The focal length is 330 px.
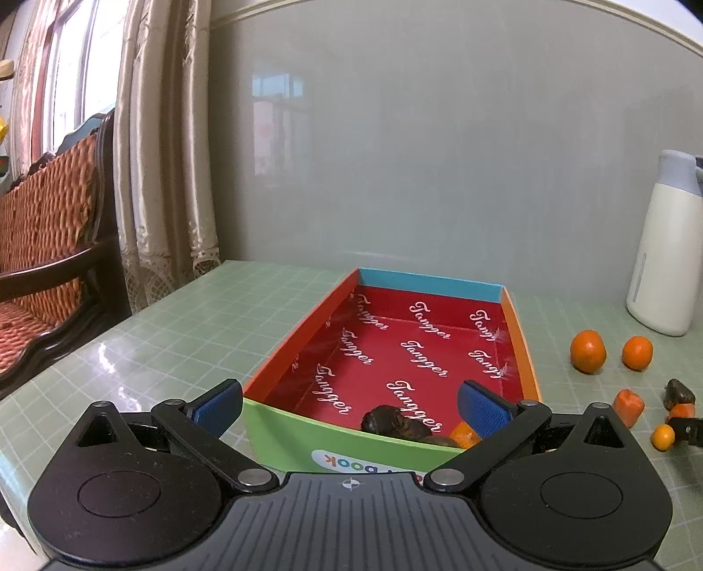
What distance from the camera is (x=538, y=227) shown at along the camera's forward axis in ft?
1.47

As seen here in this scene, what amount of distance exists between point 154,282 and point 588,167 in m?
0.77

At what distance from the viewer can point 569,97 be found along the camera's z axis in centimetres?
34.9

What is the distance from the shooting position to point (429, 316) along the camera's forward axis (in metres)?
0.35

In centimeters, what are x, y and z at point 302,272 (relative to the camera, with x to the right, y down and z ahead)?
(-7.8, -5.0, 52.0)

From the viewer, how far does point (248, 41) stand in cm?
46.6

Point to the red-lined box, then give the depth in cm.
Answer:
[303, 339], 24.3 cm

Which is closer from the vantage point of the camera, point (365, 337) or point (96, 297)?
point (365, 337)

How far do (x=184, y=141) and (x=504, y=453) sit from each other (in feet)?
2.14

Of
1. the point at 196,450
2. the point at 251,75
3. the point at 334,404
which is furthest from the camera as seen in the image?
the point at 251,75

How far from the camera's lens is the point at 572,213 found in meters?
0.42

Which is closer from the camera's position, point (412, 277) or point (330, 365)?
point (330, 365)

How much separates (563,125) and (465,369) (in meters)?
0.41

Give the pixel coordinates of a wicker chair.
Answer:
(48, 245)

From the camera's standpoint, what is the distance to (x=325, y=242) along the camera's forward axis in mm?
576

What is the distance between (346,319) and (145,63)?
0.58 metres

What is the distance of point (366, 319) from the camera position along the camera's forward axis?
0.37m

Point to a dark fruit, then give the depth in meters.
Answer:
(386, 421), 0.181 meters

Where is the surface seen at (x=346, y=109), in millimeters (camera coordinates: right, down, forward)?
(-9, -320, 475)

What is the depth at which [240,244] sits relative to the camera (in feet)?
2.09
